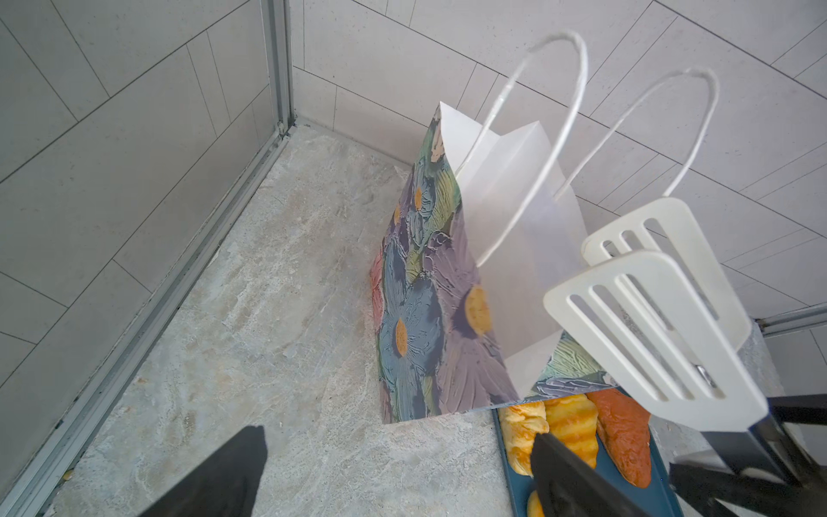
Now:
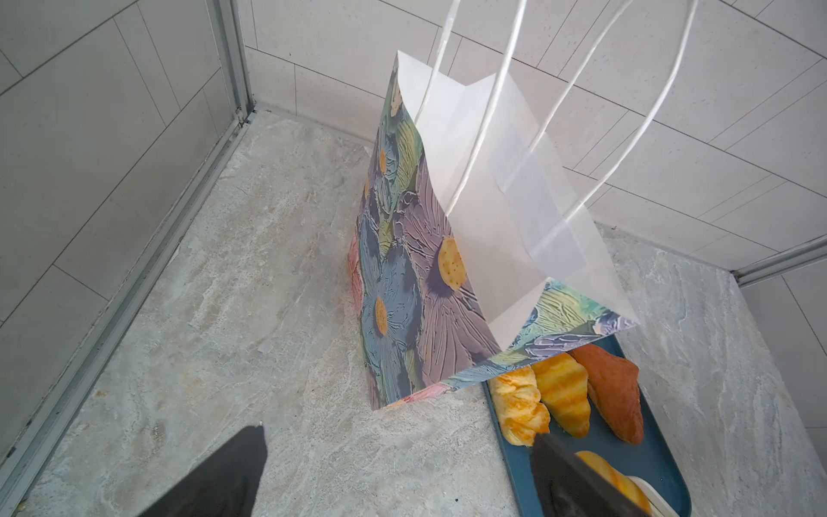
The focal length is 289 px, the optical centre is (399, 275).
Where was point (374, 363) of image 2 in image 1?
[389, 379]
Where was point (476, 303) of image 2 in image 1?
[498, 352]
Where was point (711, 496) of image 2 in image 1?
out of view
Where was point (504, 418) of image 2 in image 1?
[511, 446]
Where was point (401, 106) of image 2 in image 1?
[442, 156]
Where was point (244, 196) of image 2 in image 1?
[280, 206]
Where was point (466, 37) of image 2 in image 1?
[504, 75]
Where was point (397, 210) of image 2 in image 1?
[428, 245]
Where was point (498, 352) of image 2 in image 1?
[515, 397]
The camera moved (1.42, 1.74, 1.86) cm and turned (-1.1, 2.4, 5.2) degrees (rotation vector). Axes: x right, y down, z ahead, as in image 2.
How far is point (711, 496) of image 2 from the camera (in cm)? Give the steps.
In image 1: out of view, so can't triangulate
Depth: about 42.8 cm
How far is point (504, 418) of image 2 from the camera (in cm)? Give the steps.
In image 1: (511, 446)
Lens distortion: small, but non-square pixels can throw off triangulation
Depth: about 36.9 cm
